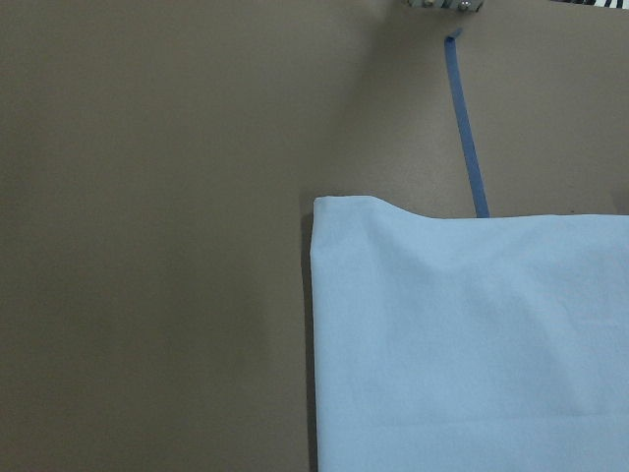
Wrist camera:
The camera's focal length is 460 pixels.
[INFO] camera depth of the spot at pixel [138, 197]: 11.6 inches
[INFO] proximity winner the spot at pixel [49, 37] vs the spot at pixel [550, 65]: The spot at pixel [49, 37]
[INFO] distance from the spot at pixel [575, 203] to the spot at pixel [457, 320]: 5.6 inches
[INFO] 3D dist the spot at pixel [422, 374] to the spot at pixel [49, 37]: 13.6 inches
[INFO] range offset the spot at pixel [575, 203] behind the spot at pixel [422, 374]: 2.7 inches
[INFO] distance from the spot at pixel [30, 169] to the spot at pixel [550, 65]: 16.3 inches
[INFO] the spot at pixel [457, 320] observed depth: 11.8 inches
